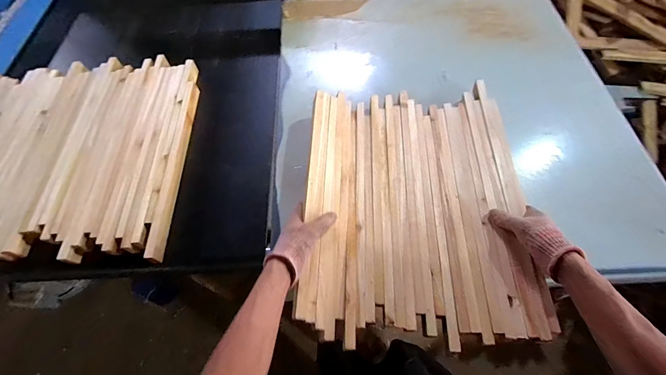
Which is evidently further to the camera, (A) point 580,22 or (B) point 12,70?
(A) point 580,22

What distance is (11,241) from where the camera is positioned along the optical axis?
607mm

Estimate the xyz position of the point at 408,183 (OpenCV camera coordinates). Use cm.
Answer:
(15.5, -0.8, 62.1)

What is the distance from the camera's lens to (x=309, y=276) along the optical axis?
521 millimetres

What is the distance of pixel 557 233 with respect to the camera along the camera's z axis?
49.5 cm

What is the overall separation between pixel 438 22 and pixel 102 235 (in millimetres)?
1038

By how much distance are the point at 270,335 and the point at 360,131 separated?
443mm

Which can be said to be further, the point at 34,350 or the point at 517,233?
the point at 34,350

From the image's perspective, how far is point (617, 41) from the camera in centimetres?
105.1

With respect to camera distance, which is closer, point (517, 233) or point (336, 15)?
point (517, 233)

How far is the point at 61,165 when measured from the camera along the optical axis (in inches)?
27.01

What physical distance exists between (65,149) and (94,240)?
0.261m

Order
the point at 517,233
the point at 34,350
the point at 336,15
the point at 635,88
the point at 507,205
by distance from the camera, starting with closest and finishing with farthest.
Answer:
the point at 517,233 < the point at 507,205 < the point at 336,15 < the point at 635,88 < the point at 34,350

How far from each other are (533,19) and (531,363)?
134.9 cm

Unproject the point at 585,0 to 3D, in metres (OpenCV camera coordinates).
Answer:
(0.864, -0.640, 1.040)

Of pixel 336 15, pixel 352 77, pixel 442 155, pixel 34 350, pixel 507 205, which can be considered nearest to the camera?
pixel 507 205

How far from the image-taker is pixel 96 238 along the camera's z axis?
0.593m

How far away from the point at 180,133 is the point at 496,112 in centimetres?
72.4

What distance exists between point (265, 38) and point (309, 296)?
760 mm

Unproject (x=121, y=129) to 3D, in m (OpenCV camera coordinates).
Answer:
(-0.500, -0.137, 0.719)

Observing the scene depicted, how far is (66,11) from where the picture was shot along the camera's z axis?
103.1 centimetres

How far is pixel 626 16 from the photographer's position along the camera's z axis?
1030 mm

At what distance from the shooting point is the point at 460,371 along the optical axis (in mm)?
1393
